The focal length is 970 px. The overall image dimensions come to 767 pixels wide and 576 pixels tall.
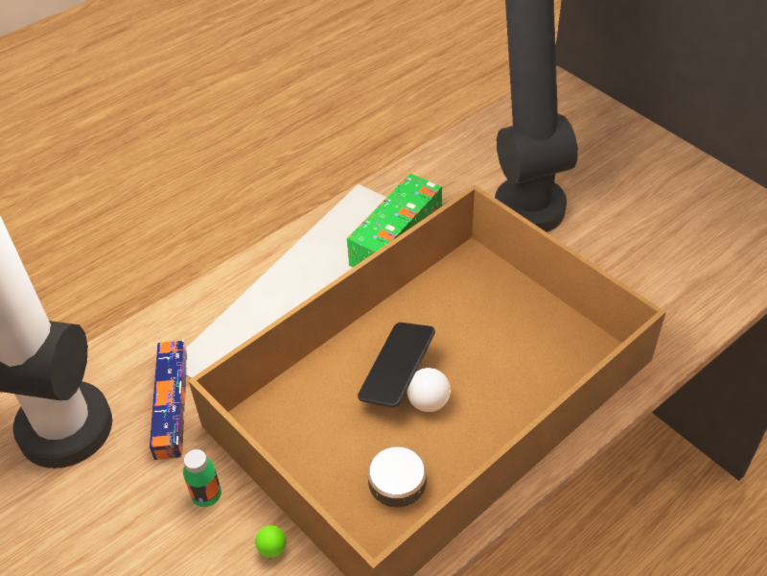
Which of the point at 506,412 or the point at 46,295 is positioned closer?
the point at 506,412

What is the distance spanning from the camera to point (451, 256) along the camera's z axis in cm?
171.5

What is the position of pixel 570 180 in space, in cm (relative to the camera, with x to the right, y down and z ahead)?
(35.7, -20.6, 184.4)

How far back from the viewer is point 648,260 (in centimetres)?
169.9

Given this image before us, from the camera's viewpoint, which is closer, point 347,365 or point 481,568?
point 347,365

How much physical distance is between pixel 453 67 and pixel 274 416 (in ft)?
7.399

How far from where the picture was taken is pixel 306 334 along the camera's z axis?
154.0 centimetres

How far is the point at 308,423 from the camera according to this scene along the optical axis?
1488 millimetres

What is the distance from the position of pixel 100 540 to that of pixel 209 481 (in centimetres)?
17.9

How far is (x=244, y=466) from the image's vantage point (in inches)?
56.10

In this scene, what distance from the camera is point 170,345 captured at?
1.553m

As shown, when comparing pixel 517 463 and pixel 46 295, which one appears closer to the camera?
pixel 517 463

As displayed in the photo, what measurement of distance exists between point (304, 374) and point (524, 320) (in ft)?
1.240

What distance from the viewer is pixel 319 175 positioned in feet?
10.221

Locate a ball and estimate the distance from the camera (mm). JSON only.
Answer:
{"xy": [429, 390], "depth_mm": 1450}

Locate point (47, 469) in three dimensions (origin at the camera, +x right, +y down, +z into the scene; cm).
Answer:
(-50.4, 27.2, 145.0)

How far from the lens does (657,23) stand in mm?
1815

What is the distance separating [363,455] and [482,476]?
0.725 feet

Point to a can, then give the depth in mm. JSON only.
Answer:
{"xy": [397, 476], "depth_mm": 1382}
